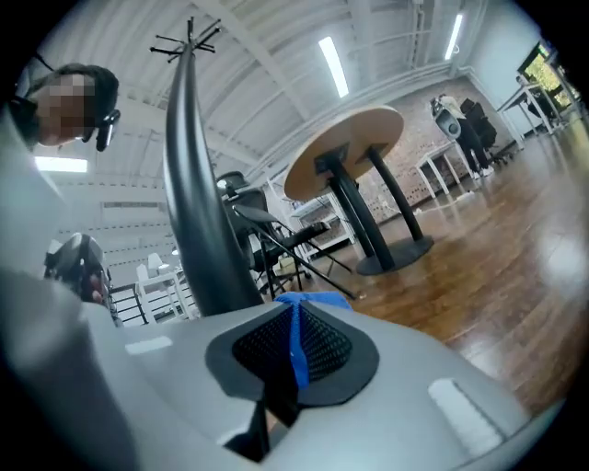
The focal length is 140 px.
[request] Judging by depth only, is the surface at (373, 269) nearer to the viewer than the surface at (225, 157)? Reply YES or NO.
[reply] YES
[request] Determine the distance from the surface at (388, 125) to the surface at (378, 238). No need to be exact. Tell me briefly.
[reply] Roughly 0.66 m.
[request] Is the surface at (304, 147) set back farther from the camera than the surface at (247, 201)? Reply YES or NO.
[reply] NO
[request] From where this photo was taken, how far away is the surface at (365, 272)? No need to be exact. Answer in a sentence.
[reply] The depth is 0.82 m.
[request] So how far away from us is the surface at (388, 125) in this picture? No need to be exact. Tell me briefly.
[reply] Close to 0.58 m.
[request] How far away does the surface at (378, 238) sit from the point where this was shot? No need to be exact. Tell me briefly.
[reply] 0.71 m from the camera.
[request] Calculate the distance from the surface at (365, 272) to the surface at (247, 201). No need to be exact. Tell me briefly.
[reply] About 1.06 m.
